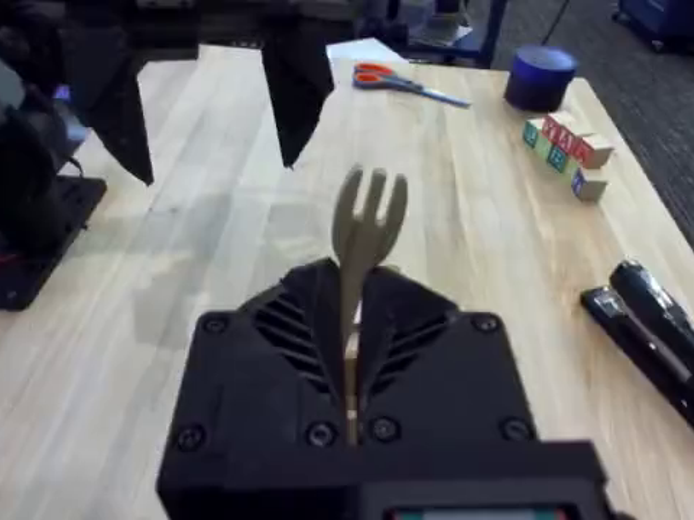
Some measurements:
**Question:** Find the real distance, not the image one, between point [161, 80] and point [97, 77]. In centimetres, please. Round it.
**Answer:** The distance is about 57cm.

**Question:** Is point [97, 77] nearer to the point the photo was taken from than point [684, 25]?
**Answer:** Yes.

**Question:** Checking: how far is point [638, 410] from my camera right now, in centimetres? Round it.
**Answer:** Depth: 45cm.

